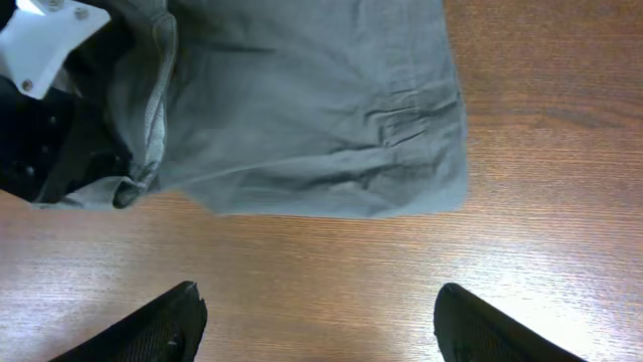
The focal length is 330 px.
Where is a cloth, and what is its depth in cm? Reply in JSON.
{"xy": [286, 106], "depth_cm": 27.8}
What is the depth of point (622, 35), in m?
0.256
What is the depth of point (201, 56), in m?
0.281
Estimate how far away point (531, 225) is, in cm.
27.1
